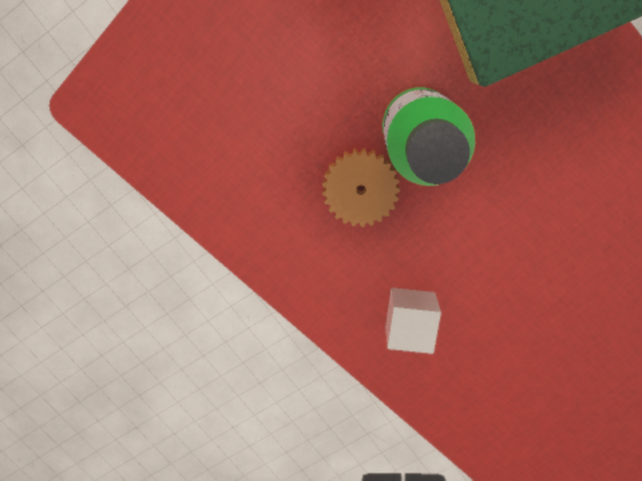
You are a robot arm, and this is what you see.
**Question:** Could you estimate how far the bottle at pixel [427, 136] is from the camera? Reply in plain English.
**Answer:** It's roughly 10.7 in from the lens.

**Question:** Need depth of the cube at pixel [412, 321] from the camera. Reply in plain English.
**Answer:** That's 14.8 in.

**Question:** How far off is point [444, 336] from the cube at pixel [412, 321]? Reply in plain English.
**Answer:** ~1.9 in

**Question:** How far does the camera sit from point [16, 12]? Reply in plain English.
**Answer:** Maybe 14.1 in.

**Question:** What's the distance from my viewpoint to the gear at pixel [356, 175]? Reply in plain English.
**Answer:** It's 14.4 in away.

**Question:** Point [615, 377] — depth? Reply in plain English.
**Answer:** Maybe 16.3 in.

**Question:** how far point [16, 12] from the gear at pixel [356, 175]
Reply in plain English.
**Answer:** Straight line: 8.9 in.

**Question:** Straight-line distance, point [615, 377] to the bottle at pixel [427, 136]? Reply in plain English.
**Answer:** About 10.5 in, straight-line.

